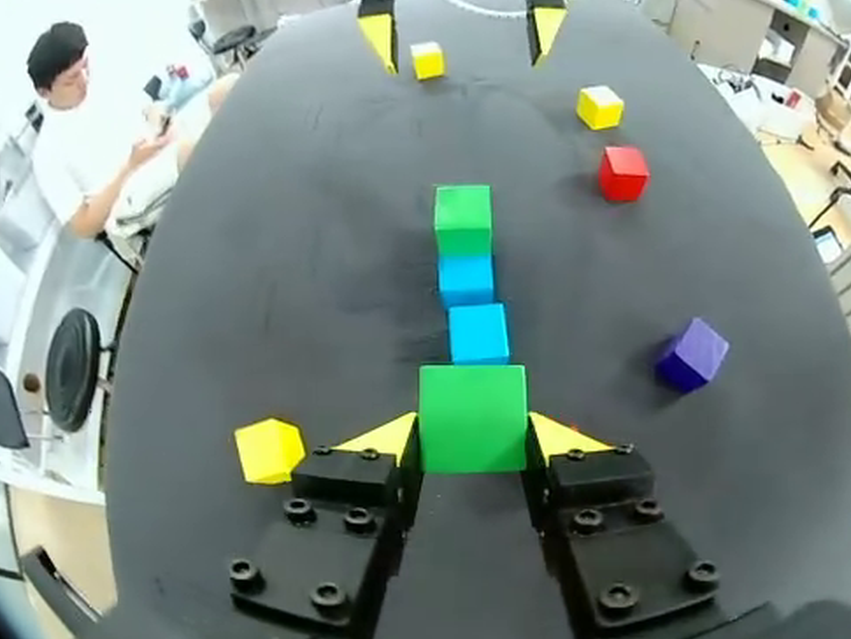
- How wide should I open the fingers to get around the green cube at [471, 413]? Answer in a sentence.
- For the green cube at [471, 413], the width is 3.2 centimeters.
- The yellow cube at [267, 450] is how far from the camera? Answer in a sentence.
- The distance from the camera to the yellow cube at [267, 450] is 16.6 centimeters.
